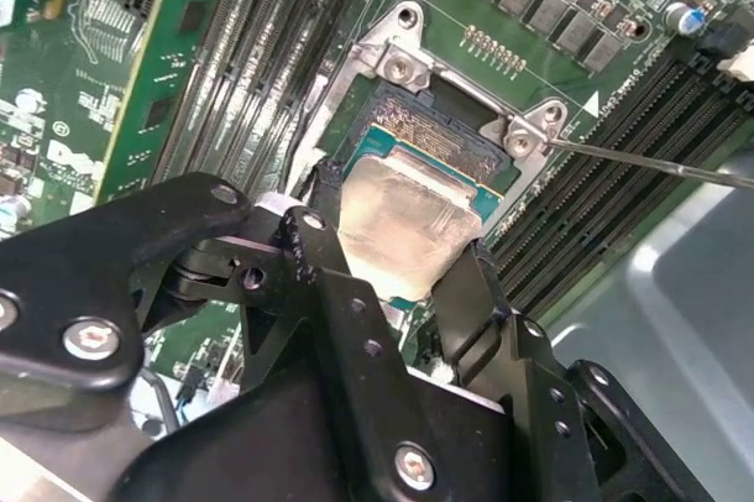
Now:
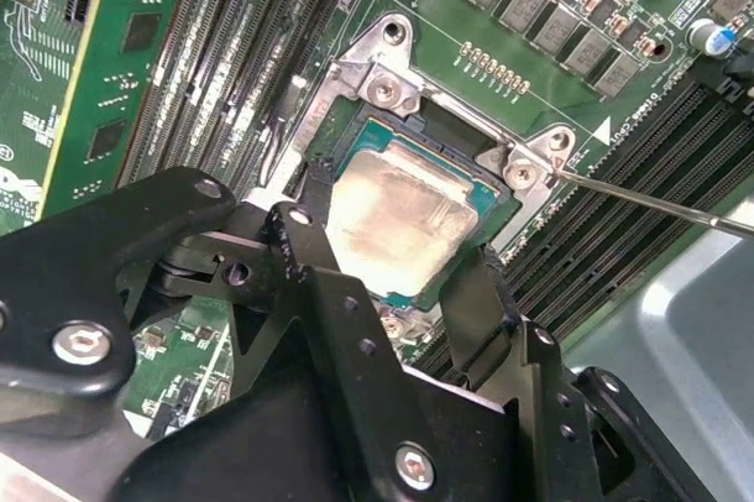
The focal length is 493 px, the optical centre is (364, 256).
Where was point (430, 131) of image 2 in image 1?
[439, 105]
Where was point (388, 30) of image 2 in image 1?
[402, 15]
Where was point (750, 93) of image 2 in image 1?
[719, 66]
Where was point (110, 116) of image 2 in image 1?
[162, 91]
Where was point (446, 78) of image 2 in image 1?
[453, 58]
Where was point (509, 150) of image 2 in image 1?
[509, 121]
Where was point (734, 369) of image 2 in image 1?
[710, 313]
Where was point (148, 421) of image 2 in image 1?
[178, 383]
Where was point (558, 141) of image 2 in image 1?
[552, 114]
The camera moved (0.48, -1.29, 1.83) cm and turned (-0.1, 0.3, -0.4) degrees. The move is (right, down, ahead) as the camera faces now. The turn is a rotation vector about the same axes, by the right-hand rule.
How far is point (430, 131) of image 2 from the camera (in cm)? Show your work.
Match in image 1: (439, 105)
Lens distortion: small
Without the rotation = (439, 105) rotated by (0.1, -0.3, 0.4) degrees = (437, 105)
Disparity in y = 105 - 131 = -26 px
Pixels from centre = 105 - 256 = -151 px
Depth = (focal length * move down - pixels from centre * move ahead) / disparity = (493 * (-1.29) - (-151) * 1.83) / (-26) = (-635.97 - (-276.33)) / (-26) = -359.64 / (-26) = 13.8 cm
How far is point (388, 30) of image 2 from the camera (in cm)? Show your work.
Match in image 1: (402, 15)
Lens distortion: small
Without the rotation = (402, 15) rotated by (0.1, -0.3, 0.4) degrees = (401, 14)
Disparity in y = 14 - 30 = -16 px
Pixels from centre = 14 - 256 = -242 px
Depth = (focal length * move down - pixels from centre * move ahead) / disparity = (493 * (-1.29) - (-242) * 1.83) / (-16) = (-635.97 - (-442.86)) / (-16) = -193.11 / (-16) = 12.1 cm
